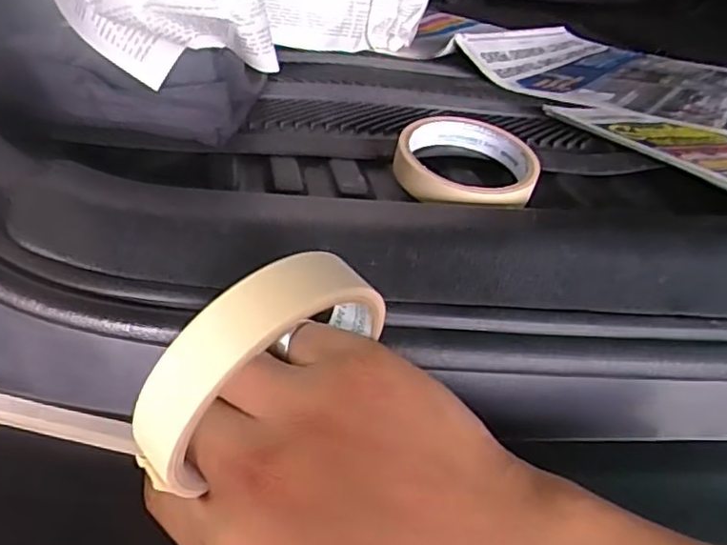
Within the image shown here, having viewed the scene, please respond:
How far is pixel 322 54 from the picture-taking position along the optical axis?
2.079 feet

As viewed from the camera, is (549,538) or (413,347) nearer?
(549,538)

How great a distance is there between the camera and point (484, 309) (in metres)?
0.297

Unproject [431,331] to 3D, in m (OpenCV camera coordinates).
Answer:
(0.029, 0.025, 0.287)

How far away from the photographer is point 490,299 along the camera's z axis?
29.7cm

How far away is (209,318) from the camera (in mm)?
176

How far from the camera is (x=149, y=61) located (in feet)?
1.232

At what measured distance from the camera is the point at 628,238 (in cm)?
33.0

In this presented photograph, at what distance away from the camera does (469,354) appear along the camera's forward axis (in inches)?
11.18

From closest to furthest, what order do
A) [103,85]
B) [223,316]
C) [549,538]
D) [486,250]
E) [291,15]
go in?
[223,316] < [549,538] < [486,250] < [103,85] < [291,15]

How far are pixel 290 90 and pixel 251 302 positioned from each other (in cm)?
38.8

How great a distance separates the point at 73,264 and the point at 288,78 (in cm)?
33.9

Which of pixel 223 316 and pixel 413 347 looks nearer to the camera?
pixel 223 316

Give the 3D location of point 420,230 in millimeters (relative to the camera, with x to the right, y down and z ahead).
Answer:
(27, -20, 312)

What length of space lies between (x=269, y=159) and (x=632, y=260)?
22.4 cm

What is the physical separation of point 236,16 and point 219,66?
58 mm

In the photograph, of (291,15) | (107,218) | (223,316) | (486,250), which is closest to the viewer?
(223,316)

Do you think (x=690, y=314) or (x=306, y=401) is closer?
(x=306, y=401)

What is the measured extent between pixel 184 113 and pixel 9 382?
19.1cm

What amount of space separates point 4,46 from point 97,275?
19.1 cm

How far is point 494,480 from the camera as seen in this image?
0.214 meters

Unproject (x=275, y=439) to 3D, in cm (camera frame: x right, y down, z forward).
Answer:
(-2.7, 5.2, 20.1)

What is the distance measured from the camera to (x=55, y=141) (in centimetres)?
39.6
